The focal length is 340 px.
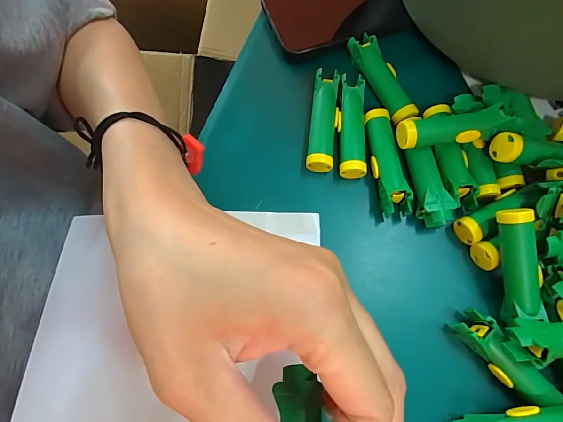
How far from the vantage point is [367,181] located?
25.4cm

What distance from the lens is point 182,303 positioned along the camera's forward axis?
4.33 inches

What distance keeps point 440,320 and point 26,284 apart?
306 millimetres

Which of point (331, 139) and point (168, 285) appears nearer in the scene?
point (168, 285)

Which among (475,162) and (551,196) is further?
(475,162)

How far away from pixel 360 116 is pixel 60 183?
25.8 centimetres

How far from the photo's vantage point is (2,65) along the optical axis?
198mm

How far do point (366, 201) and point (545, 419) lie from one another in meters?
0.161

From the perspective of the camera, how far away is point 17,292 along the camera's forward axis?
258 millimetres

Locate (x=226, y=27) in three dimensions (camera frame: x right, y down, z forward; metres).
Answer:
(-0.128, -0.431, 0.803)

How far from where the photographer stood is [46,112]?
0.837ft

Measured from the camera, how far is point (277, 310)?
0.106m

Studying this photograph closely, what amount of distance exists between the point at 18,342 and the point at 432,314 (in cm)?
30.1

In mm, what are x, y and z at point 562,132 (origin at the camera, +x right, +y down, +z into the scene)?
(206, -58, 252)

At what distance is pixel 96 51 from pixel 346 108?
0.182 metres

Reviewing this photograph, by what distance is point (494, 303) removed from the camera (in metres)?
0.231

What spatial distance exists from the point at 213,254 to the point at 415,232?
180 millimetres

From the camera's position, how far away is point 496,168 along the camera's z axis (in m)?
0.244

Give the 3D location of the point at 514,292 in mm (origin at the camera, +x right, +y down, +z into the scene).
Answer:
(148, 52, 218)

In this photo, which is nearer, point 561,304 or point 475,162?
point 561,304

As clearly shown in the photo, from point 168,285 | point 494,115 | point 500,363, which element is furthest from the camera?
point 494,115

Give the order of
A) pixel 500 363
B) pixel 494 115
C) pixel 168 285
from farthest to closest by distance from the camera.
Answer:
1. pixel 494 115
2. pixel 500 363
3. pixel 168 285

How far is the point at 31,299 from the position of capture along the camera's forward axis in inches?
10.35
